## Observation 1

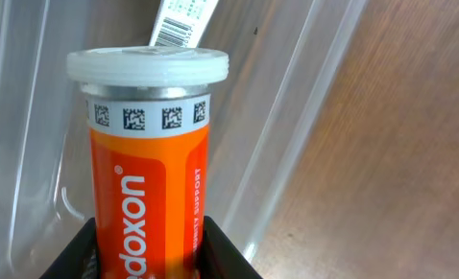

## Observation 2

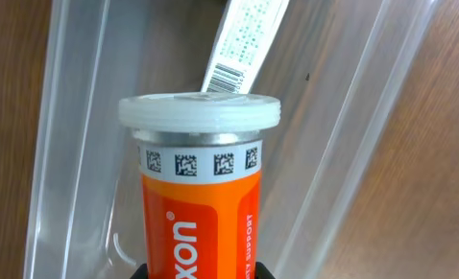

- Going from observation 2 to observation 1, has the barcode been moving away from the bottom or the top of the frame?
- The bottom.
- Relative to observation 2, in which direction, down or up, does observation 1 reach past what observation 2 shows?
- Down.
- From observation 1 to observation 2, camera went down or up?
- Up.
